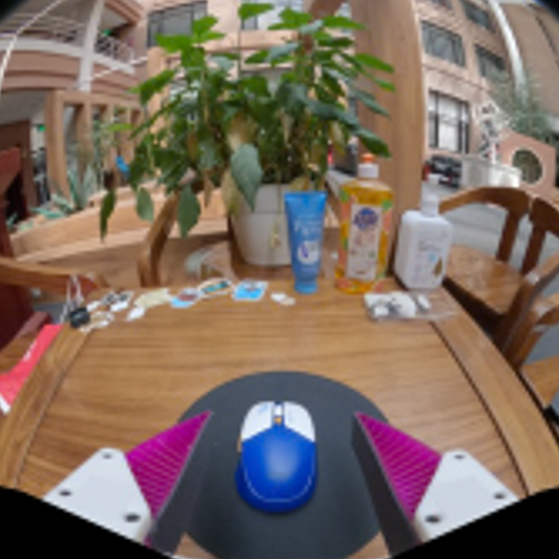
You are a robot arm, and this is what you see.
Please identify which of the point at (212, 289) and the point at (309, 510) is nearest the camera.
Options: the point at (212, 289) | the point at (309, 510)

the point at (309, 510)

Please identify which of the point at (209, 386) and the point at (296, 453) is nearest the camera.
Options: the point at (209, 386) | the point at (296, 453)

the point at (296, 453)

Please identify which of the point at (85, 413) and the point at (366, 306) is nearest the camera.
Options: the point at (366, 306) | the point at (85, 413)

the point at (85, 413)

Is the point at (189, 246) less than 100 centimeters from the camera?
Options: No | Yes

No

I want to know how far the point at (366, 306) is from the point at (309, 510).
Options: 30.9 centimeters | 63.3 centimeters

30.9 centimeters

